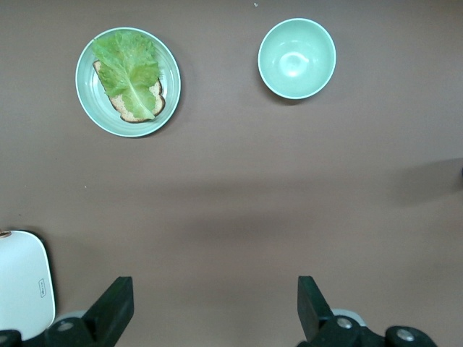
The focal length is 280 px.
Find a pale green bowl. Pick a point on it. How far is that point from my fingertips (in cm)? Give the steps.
Where the fingertips would meet: at (216, 282), depth ≈ 16.4 cm
Pale green bowl: at (296, 59), depth ≈ 52.4 cm
Ahead = object depth − fingertip depth = 52.4 − 16.4 = 36.0 cm
Right of the fingertips ≈ 12.9 cm
Down from the fingertips ≈ -28.2 cm
Straight-line distance = √(ahead² + right² + down²) = √(36.0² + 12.9² + (-28.2)²) = 47.5 cm
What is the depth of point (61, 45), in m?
0.539
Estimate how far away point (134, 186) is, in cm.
58.3
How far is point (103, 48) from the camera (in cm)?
50.5
